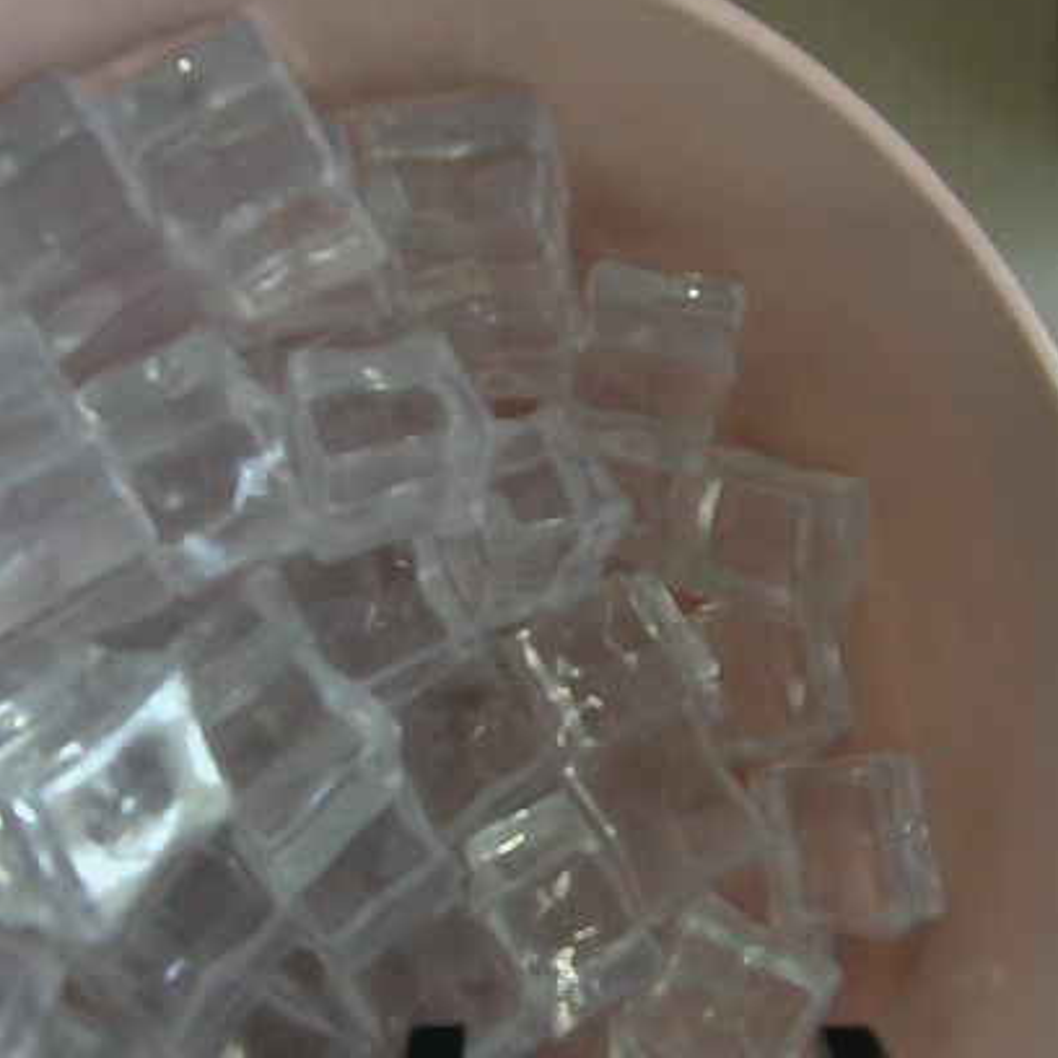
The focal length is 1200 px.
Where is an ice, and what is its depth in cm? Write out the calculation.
Pixel: (60, 797)
Edges: (18, 691), (148, 888)
Size in the image = √((148 - 18)² + (888 - 691)²) = 236 px
Real size ≈ 2.8 cm
Depth = focal length · real size / size in the image = 1200 · 2.8 / 236 = 14.2 cm
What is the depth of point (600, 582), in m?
0.18
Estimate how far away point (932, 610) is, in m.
0.18
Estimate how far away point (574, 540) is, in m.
0.17
